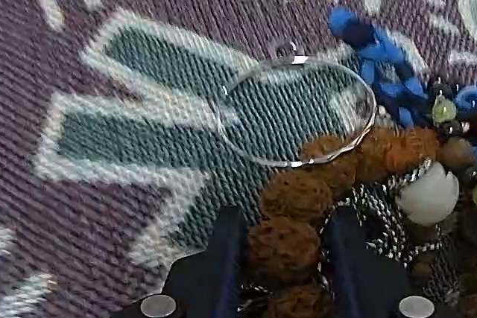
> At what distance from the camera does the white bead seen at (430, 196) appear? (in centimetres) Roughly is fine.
13cm
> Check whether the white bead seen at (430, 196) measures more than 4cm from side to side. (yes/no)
no
